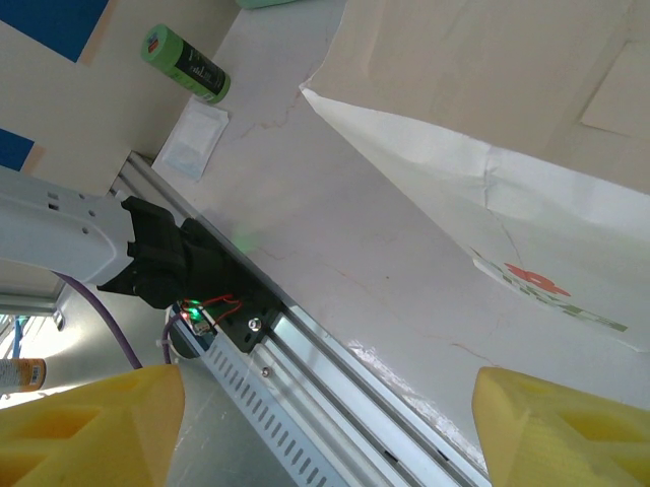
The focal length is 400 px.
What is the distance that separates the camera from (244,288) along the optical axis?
17.45 inches

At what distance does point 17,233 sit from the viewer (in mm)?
268

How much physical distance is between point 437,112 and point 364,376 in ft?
0.853

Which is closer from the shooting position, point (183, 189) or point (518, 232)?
point (518, 232)

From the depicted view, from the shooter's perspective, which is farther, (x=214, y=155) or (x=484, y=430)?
(x=214, y=155)

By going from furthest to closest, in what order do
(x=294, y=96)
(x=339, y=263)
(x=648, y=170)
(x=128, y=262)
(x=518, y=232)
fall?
(x=294, y=96) > (x=339, y=263) > (x=128, y=262) > (x=648, y=170) > (x=518, y=232)

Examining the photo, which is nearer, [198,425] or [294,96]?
[198,425]

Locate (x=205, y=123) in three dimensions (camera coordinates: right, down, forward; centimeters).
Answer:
(-16.4, -16.9, 55.7)

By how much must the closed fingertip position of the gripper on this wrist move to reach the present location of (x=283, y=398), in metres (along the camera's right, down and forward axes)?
(-0.040, 0.120, 0.302)

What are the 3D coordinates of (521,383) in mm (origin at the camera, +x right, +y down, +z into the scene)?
(41, 29, 82)

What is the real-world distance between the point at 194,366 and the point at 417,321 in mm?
276

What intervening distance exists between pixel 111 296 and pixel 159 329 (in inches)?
5.19

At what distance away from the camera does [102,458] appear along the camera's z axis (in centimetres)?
6.3

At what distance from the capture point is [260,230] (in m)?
0.462

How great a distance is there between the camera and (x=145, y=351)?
1.720ft

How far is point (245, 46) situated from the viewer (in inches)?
21.89

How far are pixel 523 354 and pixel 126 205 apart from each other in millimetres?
350

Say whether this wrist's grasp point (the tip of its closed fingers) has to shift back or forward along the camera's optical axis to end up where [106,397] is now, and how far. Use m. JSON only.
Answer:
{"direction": "back", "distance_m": 0.019}

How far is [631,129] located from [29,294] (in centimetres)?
80.9

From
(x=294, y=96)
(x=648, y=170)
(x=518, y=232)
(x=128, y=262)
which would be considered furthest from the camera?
(x=294, y=96)

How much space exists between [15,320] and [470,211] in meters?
0.879

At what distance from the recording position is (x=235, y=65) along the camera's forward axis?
559 mm

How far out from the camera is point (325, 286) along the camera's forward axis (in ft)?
1.311

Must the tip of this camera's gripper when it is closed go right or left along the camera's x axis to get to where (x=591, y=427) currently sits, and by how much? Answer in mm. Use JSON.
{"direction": "right", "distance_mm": 47}

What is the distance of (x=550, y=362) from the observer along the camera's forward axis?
0.937 feet

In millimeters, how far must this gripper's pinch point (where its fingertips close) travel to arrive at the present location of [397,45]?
107

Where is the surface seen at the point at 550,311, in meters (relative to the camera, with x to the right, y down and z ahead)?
(0.169, 0.051, 0.293)
